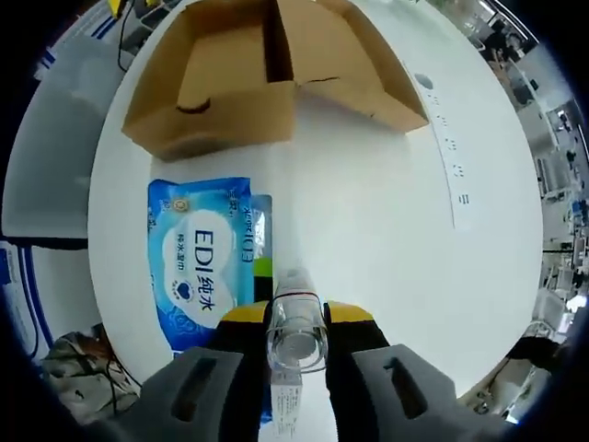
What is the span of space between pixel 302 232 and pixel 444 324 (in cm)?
25.1

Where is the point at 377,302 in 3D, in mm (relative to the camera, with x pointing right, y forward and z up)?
(92, 188, -95)

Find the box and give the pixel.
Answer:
(267, 73)

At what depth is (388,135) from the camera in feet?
0.676

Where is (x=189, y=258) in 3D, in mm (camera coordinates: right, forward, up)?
(-95, 152, -36)

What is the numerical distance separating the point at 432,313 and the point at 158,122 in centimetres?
36.9

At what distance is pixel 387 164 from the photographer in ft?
0.664

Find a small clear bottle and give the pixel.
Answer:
(297, 337)

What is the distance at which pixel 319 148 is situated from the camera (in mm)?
201

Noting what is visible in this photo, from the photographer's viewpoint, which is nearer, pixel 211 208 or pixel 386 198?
pixel 211 208

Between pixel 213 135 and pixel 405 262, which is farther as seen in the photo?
pixel 405 262

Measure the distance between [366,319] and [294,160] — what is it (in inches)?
6.51

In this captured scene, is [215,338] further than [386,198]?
No

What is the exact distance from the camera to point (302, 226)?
19.4 centimetres

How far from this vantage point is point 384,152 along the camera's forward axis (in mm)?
204

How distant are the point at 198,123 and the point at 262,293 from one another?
167 millimetres

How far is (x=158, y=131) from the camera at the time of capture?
0.130m

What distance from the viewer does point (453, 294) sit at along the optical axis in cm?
19.0

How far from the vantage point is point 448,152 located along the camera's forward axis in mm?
208

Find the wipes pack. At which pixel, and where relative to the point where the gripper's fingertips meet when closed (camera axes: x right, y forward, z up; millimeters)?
(204, 262), offset (-90, 25, 16)

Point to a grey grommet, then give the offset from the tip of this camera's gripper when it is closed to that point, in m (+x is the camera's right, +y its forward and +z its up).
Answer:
[424, 82], offset (0.216, 0.093, 0.293)
